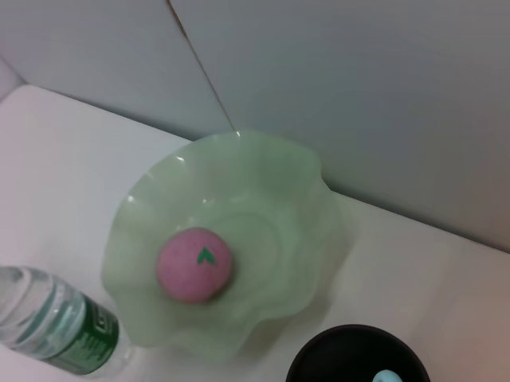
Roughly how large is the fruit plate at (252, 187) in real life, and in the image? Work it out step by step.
Real size ≈ 20.4 cm
Opposite edges: (118, 311), (320, 174)
Apparent size = √((320 - 118)² + (311 - 174)²) = 244 px
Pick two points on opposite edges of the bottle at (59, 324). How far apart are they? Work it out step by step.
Real size ≈ 5.7 cm
Opposite edges: (45, 361), (74, 288)
Apparent size = √((74 - 45)² + (361 - 288)²) = 79 px
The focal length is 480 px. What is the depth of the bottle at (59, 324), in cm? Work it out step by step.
Depth = focal length · real size / apparent size = 480 · 5.7 / 79 = 34.6 cm
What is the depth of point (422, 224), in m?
0.430
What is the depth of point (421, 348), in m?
0.372
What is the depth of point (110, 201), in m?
0.546
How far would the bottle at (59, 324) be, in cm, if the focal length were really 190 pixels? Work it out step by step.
Depth = focal length · real size / apparent size = 190 · 5.7 / 79 = 13.7 cm
